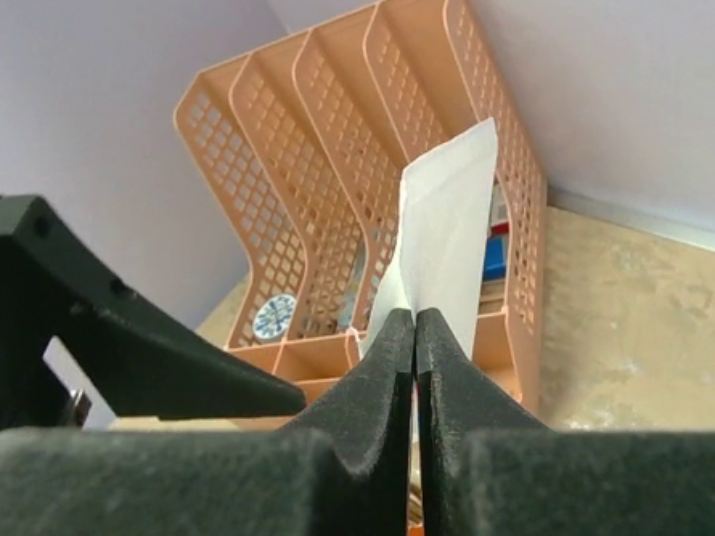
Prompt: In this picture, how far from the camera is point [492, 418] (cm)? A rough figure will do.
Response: Around 8 cm

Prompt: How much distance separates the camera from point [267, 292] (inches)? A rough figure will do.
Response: Around 30 in

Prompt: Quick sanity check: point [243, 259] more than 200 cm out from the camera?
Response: Nope

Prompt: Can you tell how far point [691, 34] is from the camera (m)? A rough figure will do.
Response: Around 0.45 m

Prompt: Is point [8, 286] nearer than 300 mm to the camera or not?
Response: Yep

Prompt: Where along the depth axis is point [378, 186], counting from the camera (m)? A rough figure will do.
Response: Around 0.72 m

